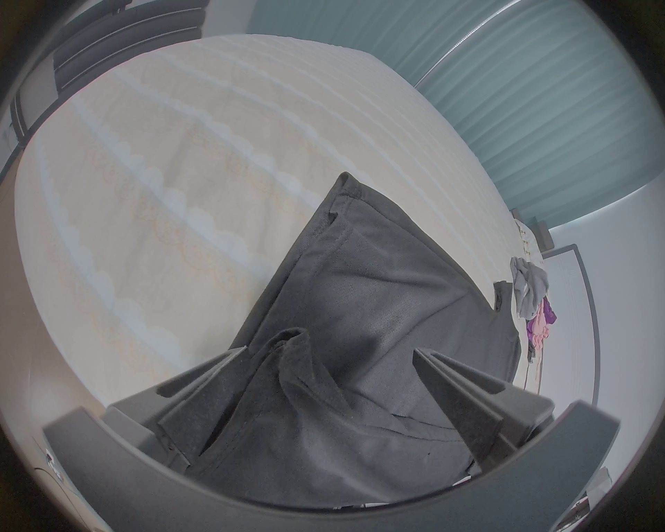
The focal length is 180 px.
Input: How much distance separates the camera from the spot at (x=269, y=283)? Give it in m. Number only.
Output: 0.119
Input: The spot at (x=408, y=231) to the spot at (x=442, y=320), how far? Give it in m. Number only.
Output: 0.114
Input: How much distance separates the camera from the spot at (x=408, y=231)? Give it in m. Number only.
Output: 0.186
Input: Ranking the spot at (x=436, y=171) and the spot at (x=277, y=111) by distance from the camera, which comes out farther?
Output: spot at (x=436, y=171)
Input: Depth of the spot at (x=442, y=320) minus depth of the spot at (x=355, y=389)? Give it in m. Number only.
Output: 0.069
Input: What's the camera's distance to the spot at (x=207, y=196)? Give it in m. Number only.
Output: 0.112
